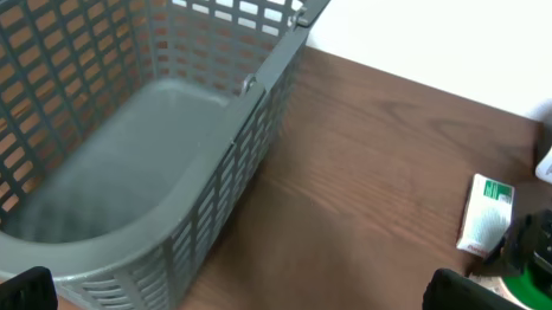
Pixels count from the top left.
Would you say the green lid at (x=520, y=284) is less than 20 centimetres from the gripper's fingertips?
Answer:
Nope
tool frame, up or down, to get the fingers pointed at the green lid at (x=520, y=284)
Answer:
Down
